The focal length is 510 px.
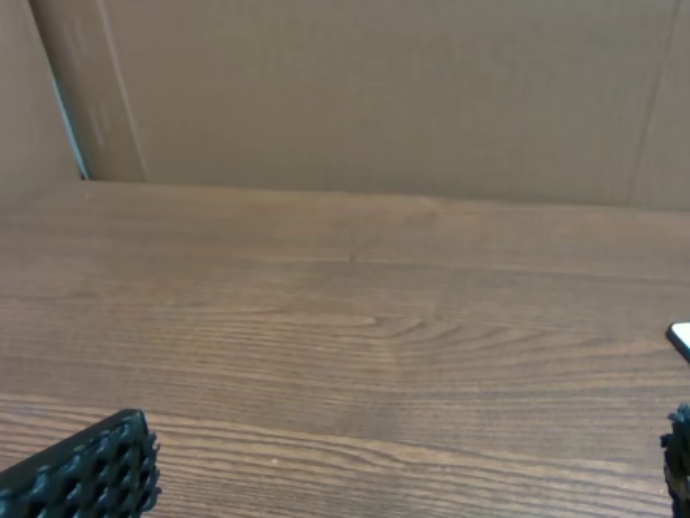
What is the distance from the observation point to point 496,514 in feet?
0.831

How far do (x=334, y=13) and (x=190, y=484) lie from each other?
0.489m

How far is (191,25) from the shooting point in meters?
0.626

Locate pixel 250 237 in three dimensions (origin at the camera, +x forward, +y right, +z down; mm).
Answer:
(553, -99, -23)

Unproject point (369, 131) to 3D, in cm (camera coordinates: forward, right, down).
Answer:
(61.9, 3.1, -15.6)

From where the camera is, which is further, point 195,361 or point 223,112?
point 223,112

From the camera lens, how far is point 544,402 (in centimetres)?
31.6

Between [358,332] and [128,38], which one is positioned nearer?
[358,332]

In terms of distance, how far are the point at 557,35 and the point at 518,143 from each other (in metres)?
0.121

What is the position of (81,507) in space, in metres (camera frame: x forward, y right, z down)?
(0.079, -0.039, 0.037)

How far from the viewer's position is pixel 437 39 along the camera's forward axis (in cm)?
54.4

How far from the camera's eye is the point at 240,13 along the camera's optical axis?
598mm

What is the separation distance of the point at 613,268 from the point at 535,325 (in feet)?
0.412

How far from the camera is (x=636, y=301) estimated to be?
1.317 ft

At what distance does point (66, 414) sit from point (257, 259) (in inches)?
8.48

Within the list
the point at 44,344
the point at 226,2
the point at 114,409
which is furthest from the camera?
the point at 226,2

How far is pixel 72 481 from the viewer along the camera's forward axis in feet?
0.250

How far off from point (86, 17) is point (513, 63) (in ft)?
1.753

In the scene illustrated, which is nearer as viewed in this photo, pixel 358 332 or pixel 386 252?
pixel 358 332

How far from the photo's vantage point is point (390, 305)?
42.3cm

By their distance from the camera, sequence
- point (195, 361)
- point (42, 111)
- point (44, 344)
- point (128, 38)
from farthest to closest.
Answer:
point (42, 111) > point (128, 38) > point (44, 344) > point (195, 361)

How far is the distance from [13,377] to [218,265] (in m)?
0.184

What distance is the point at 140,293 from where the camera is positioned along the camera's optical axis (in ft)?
1.542
